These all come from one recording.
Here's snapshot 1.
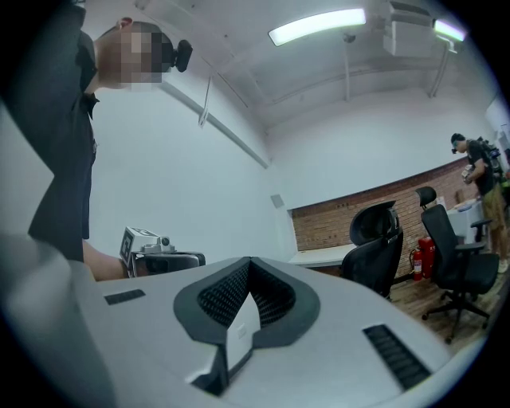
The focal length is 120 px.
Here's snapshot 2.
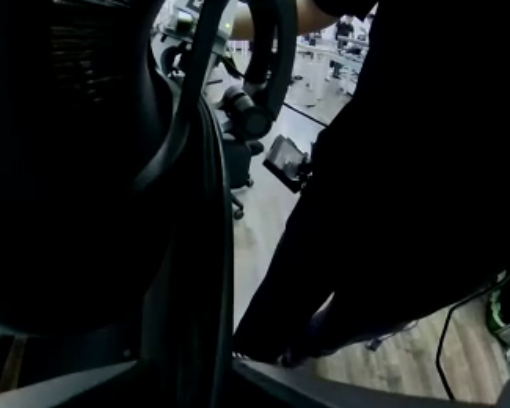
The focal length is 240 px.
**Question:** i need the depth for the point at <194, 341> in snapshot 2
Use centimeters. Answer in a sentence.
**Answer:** From the lens, the point at <194, 341> in snapshot 2 is about 8.4 cm away.

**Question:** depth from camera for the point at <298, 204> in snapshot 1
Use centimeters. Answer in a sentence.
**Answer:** The point at <298, 204> in snapshot 1 is at a depth of 180.7 cm.

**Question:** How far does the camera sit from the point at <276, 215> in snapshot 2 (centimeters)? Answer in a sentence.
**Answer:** Along the camera's viewing axis, the point at <276, 215> in snapshot 2 is 166.4 cm out.

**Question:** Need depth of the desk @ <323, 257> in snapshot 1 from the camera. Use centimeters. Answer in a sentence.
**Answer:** In camera coordinates, the desk @ <323, 257> in snapshot 1 has a depth of 118.7 cm.

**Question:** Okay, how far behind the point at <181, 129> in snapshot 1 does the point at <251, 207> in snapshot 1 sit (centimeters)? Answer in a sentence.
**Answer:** The point at <251, 207> in snapshot 1 is farther from the camera than the point at <181, 129> in snapshot 1 by 58.2 cm.

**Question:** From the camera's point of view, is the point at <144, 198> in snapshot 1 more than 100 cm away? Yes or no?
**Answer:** No

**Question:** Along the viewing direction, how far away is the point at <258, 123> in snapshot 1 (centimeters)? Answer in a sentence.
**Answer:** By my estimate, the point at <258, 123> in snapshot 1 is 214.4 cm from the camera.

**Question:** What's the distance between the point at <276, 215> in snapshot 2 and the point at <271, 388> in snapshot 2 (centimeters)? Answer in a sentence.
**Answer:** The distance separating the point at <276, 215> in snapshot 2 and the point at <271, 388> in snapshot 2 is roughly 160.6 cm.

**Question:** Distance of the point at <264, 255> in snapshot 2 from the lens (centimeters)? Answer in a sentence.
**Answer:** The range from the camera to the point at <264, 255> in snapshot 2 is 138.3 cm.

